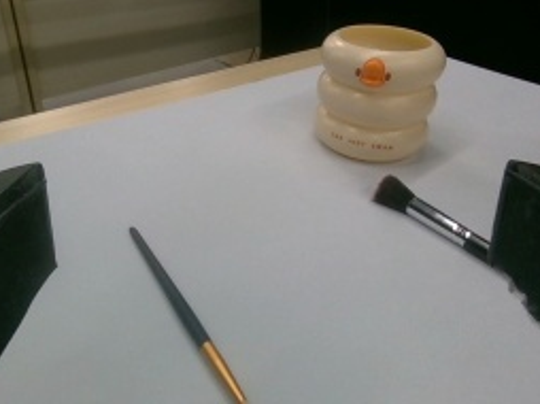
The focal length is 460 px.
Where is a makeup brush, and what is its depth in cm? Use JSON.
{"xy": [394, 196], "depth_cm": 34.0}
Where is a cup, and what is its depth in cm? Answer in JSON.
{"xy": [383, 58], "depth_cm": 35.3}
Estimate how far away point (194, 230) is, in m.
0.320
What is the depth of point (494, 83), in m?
0.563
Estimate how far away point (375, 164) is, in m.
0.398
